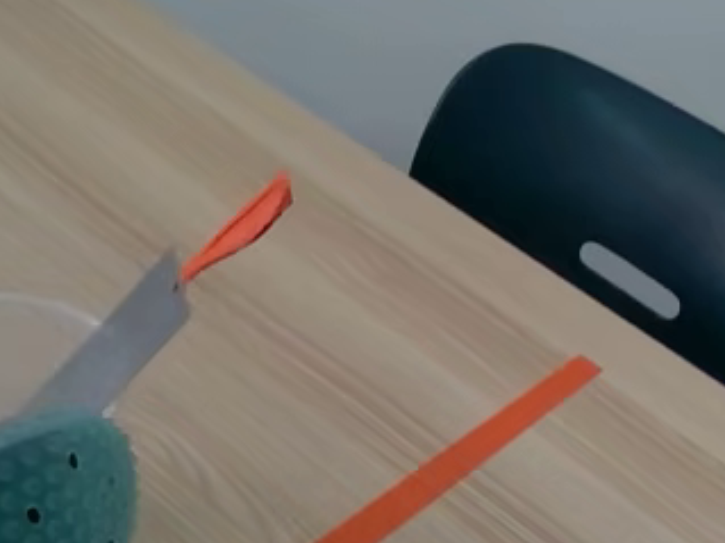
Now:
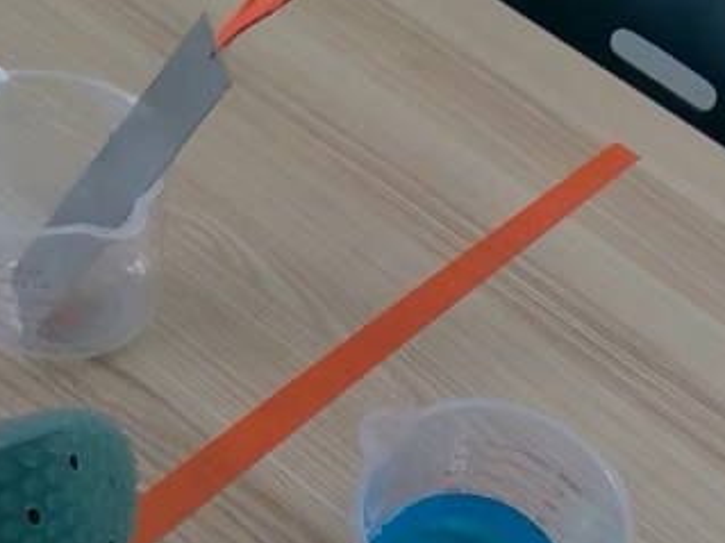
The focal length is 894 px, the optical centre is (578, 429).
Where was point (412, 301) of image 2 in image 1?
[366, 516]
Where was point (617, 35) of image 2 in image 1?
[585, 247]
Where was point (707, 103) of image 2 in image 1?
[672, 312]
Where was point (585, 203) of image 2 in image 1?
[547, 415]
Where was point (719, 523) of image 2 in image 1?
out of view
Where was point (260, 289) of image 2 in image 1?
[211, 503]
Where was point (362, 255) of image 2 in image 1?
[319, 468]
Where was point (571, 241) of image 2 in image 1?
[531, 455]
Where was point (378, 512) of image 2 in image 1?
out of view
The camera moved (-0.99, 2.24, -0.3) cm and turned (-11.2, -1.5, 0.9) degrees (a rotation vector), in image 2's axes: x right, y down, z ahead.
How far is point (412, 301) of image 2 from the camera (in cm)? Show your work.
In image 1: (366, 516)
Lens distortion: small
Without the rotation = (366, 516) rotated by (11.2, 1.5, -0.9) degrees = (391, 344)
Disparity in y = 344 - 301 = 43 px
Pixels from centre = 344 - 429 = -85 px
Depth = (focal length * move down - pixels from centre * move ahead) / disparity = (894 * 2.24 - (-85) * (-0.3)) / 43 = (2002.56 - 25.5) / 43 = 1977.06 / 43 = 46.0 cm
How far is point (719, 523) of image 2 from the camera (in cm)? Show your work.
In image 1: out of view, so can't triangulate
Depth ~ 42.6 cm
